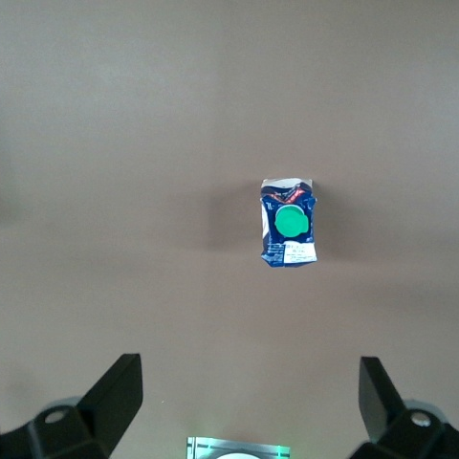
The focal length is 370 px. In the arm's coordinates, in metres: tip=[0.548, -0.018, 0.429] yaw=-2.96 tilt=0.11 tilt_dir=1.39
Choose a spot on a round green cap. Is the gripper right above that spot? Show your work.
Round green cap: pixel (292, 222)
Where the gripper would land: (274, 238)
Error right in the image ≈ 0.019 m
Error up in the image ≈ 0.019 m
Image right, in the arm's axes = (cos(yaw), sin(yaw)) = (cos(-2.96), sin(-2.96)) = (-0.984, -0.181)
Image up, in the arm's axes = (-sin(yaw), cos(yaw)) = (0.181, -0.984)
Move = error right * image right + error up * image up = 0.019 * (-0.984, -0.181) + 0.019 * (0.181, -0.984) = (-0.015, -0.022) m
Target = tip + move = (0.548, -0.018) + (-0.015, -0.022) = (0.533, -0.040) m
Distance to move = sqrt((-0.015)^2 + (-0.022)^2) = 0.027 m
Lined up (within 0.02 m)? 0.027 >= 0.02, so no
